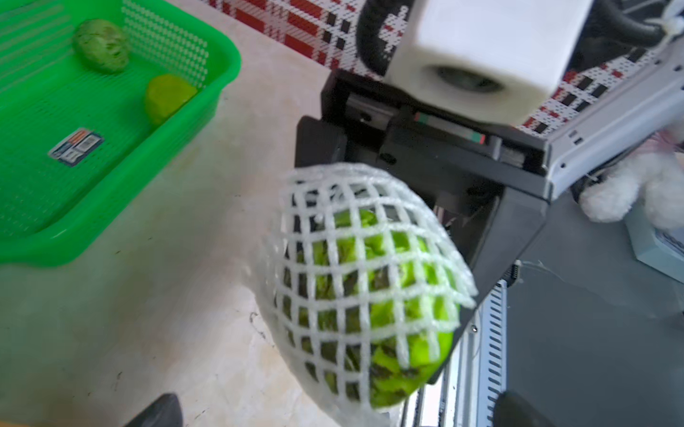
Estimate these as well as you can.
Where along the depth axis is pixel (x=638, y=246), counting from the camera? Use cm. 64.0cm.
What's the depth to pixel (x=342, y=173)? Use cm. 12.4cm.
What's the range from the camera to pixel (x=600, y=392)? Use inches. 17.7in.
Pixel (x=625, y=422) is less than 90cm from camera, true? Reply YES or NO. YES.
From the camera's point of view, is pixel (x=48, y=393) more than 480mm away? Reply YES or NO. NO.
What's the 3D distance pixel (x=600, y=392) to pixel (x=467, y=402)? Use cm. 22.3cm.
